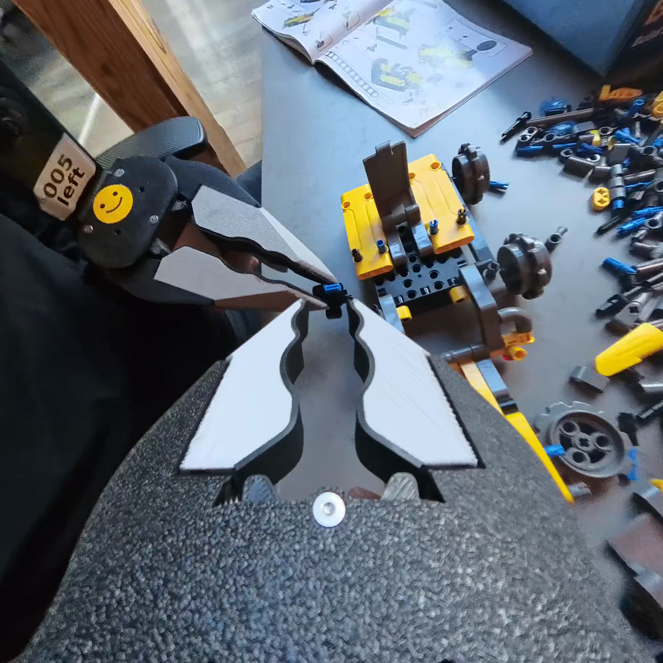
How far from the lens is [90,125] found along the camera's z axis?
1995 mm

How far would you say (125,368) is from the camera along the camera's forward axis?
8.23 inches

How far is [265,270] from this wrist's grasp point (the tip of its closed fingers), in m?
0.112

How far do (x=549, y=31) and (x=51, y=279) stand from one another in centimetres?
43.7

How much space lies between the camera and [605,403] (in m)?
0.150

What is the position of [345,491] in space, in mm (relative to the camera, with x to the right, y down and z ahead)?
(8, 97, 169)

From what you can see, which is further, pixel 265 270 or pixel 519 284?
pixel 265 270

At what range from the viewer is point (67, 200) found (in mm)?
160

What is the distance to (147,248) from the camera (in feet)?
0.538

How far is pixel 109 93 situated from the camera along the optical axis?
724mm

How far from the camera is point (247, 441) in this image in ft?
0.222

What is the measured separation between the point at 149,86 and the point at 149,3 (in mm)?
3199

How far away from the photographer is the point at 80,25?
610mm

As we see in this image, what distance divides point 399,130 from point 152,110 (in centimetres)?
87.3

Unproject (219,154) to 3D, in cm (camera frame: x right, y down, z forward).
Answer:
(-37.4, -59.3, 93.2)

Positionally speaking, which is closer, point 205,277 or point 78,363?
point 205,277

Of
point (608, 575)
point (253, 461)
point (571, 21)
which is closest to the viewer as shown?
point (253, 461)

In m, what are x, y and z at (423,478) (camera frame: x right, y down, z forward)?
(0.021, 0.033, 0.063)

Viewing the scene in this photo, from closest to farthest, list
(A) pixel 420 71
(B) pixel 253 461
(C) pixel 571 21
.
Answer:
(B) pixel 253 461
(C) pixel 571 21
(A) pixel 420 71

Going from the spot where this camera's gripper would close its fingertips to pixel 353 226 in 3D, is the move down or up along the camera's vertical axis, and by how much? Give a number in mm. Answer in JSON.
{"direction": "up", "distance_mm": 58}

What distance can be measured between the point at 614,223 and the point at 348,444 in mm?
220

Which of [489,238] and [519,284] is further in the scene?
[489,238]

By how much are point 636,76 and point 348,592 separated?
14.27 inches

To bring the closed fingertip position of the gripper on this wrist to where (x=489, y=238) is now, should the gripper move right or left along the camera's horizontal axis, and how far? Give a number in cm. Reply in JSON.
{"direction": "right", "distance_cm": 11.3}

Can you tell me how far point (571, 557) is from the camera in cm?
4.9

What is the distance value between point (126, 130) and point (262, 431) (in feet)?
8.515

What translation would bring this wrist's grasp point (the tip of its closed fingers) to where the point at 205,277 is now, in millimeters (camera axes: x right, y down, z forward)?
(-72, -17, 7)
